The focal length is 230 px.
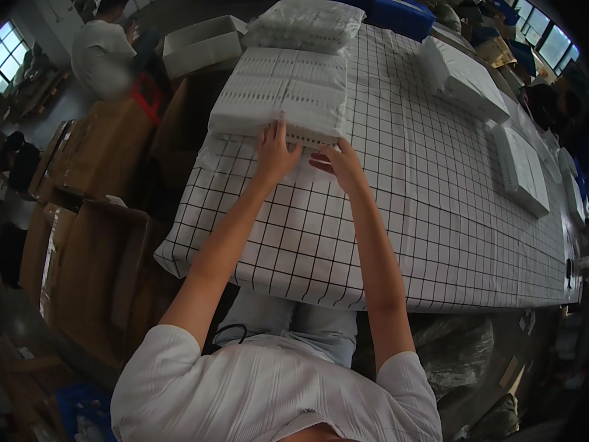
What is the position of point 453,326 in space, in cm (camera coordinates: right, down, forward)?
(50.6, 32.0, 51.9)

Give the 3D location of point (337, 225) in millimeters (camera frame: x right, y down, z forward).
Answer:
(92, 10, 484)

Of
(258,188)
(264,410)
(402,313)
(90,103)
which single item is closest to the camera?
(264,410)

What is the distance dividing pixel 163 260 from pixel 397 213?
0.569 m

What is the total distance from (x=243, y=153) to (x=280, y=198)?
5.80 inches

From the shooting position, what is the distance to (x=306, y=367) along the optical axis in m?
0.269

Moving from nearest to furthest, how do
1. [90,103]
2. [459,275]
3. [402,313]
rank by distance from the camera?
1. [402,313]
2. [459,275]
3. [90,103]

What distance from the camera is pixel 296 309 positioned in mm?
557

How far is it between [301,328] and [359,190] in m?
0.376

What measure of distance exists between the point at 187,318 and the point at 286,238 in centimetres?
26.7

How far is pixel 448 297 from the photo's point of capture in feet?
1.454

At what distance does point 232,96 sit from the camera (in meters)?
0.479

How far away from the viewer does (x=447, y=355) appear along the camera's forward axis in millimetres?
504

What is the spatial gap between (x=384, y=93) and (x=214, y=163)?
1.816 feet

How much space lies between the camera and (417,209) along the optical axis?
0.502m

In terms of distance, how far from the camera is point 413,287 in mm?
451

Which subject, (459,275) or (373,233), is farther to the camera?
(459,275)

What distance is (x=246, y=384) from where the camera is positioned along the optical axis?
198mm

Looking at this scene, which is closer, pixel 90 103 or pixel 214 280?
pixel 214 280

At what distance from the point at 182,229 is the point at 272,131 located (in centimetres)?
29.1

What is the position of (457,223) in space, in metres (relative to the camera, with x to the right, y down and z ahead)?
(0.442, 0.004, 0.495)

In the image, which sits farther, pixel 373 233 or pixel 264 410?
pixel 373 233

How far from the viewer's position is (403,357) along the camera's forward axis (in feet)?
0.820
